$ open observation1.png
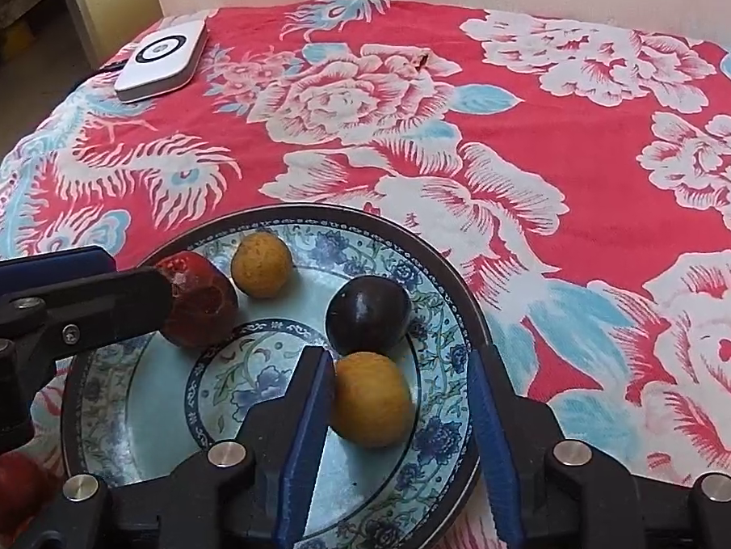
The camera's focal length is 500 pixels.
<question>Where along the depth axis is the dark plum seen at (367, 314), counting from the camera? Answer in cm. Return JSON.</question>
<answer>{"answer_cm": 14.4}</answer>
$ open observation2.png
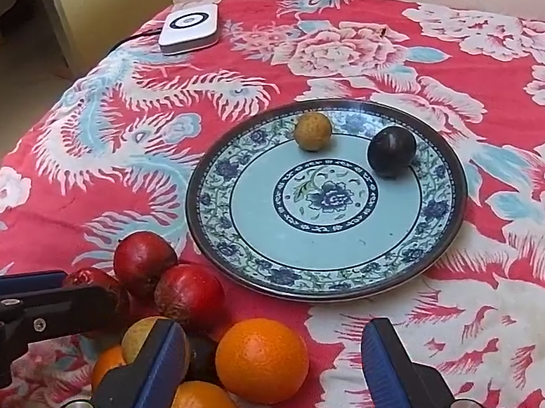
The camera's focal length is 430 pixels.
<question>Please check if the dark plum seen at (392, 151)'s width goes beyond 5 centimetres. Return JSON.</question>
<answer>{"answer": false}</answer>
